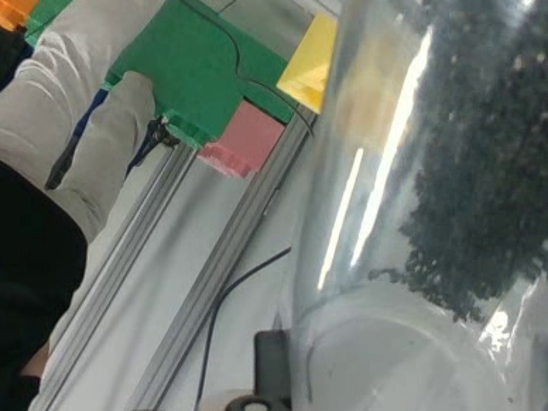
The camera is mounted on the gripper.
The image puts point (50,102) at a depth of 1.71 m.
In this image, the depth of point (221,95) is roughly 2.44 m.
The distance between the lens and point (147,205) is 3.79 m.
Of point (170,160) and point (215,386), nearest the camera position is point (215,386).
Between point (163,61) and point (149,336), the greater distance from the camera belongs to point (149,336).
